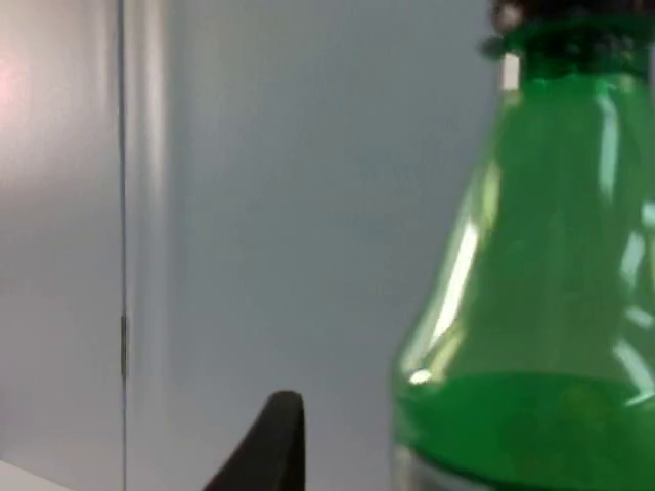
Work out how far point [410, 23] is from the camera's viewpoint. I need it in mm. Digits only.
303

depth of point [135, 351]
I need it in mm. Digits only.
432

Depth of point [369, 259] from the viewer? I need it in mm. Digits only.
317

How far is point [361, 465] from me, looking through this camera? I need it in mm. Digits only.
324

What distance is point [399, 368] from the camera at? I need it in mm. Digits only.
299

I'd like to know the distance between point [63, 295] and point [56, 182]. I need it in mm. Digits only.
85

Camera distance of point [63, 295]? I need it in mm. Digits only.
479

